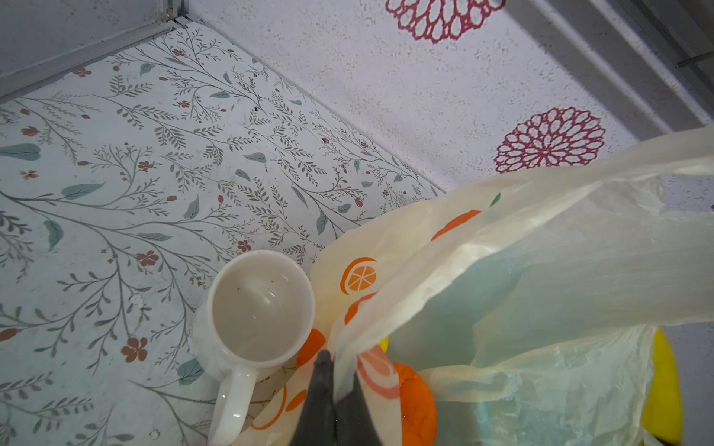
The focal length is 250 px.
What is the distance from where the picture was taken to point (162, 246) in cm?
25.1

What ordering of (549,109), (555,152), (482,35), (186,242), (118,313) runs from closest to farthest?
1. (118,313)
2. (186,242)
3. (482,35)
4. (549,109)
5. (555,152)

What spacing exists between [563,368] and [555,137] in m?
0.461

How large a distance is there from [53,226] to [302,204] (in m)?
0.243

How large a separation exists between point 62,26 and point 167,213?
1.005 feet

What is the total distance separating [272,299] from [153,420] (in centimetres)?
12.0

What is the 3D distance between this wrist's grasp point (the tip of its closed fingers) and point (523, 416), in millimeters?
189

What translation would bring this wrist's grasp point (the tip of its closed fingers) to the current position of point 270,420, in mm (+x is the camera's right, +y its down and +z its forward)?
(-44, 71, 70)

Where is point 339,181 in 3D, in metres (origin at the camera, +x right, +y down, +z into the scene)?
(0.001, -0.063, 0.418)

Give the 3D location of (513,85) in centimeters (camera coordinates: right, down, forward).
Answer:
(30.5, -22.0, 43.4)

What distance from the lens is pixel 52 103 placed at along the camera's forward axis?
26.8 cm

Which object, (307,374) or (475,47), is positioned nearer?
(307,374)

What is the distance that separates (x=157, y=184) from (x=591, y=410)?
0.419m

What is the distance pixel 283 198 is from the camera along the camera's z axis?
1.143 feet

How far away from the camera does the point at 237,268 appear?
203mm

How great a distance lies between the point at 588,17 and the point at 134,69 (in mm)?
634

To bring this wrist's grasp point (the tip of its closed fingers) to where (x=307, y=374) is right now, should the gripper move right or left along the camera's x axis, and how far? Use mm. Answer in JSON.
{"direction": "left", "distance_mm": 20}

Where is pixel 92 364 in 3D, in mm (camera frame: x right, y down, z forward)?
(-188, 103, 191)

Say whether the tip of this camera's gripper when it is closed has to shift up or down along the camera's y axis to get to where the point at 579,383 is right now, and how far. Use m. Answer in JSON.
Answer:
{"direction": "down", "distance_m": 0.051}

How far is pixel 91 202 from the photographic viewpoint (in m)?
0.242

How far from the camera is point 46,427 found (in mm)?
168

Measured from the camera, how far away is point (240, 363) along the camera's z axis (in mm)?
162

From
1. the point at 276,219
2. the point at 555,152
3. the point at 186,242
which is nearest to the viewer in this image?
the point at 186,242

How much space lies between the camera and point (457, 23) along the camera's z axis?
0.399 metres

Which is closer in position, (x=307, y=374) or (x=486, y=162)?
(x=307, y=374)

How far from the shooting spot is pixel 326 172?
413 mm

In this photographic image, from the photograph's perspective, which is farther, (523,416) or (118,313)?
(118,313)
